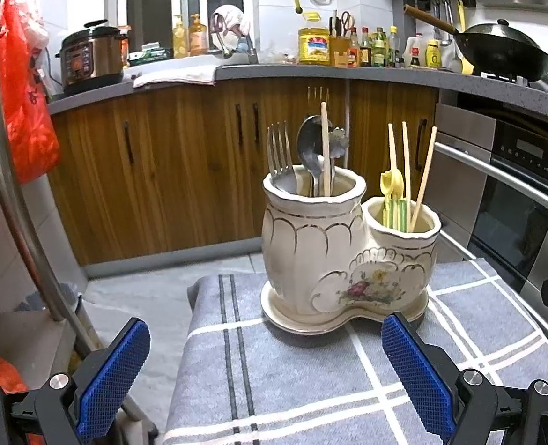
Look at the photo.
<question>I wonder if pixel 169,58 is further away from the camera than pixel 439,363. Format: JSON</question>
<answer>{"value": true}</answer>
<question>For this image, determine the depth of pixel 511,250. I need it in centimeters. Format: JSON</question>
<answer>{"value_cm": 47.4}</answer>
<question>I need the depth offset of pixel 83,104 relative to pixel 498,363, please. I need it in centimeters. Format: JSON</question>
<answer>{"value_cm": 56.6}</answer>
<question>What is the true 3D distance from pixel 442,194 to pixel 83,104? I need it in centimeters. Format: JSON</question>
<answer>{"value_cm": 116.2}</answer>
<question>Depth estimate for pixel 442,194, please. I need it in centimeters. Format: JSON</question>
<answer>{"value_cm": 68.2}</answer>
<question>I'd like the distance from the camera to pixel 262,16. I need it in centimeters. Format: JSON</question>
<answer>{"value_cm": 128.9}</answer>
<question>I want to know how far pixel 262,16 is from pixel 511,250. I need it in centimeters. Format: JSON</question>
<answer>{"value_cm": 155.2}</answer>
